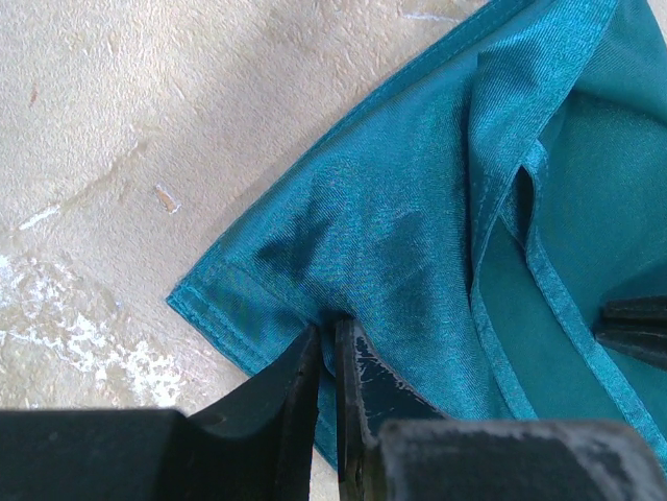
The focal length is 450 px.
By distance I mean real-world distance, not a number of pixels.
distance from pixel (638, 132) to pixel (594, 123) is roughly 1.6 centimetres
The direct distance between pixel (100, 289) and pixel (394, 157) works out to 10.0 centimetres.
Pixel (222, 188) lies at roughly 14.2 centimetres from the camera.
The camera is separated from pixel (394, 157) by 13.9 centimetres.
